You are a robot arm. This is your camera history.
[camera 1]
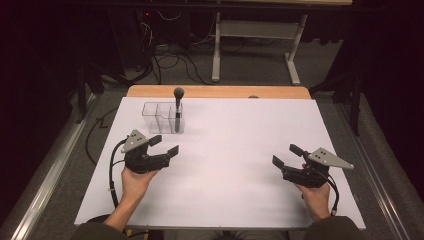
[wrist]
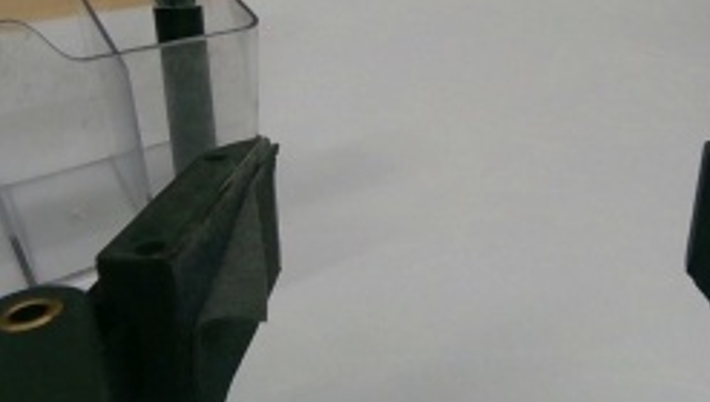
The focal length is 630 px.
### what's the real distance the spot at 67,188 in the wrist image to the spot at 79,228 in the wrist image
18 mm

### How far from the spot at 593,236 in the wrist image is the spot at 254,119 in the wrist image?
152 mm

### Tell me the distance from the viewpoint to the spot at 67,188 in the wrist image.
204 mm

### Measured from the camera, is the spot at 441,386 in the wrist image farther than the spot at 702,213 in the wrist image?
yes

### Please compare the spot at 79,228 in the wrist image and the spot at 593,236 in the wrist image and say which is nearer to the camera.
the spot at 79,228 in the wrist image

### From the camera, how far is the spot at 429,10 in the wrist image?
400 mm

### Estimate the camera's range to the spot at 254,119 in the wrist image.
228 mm

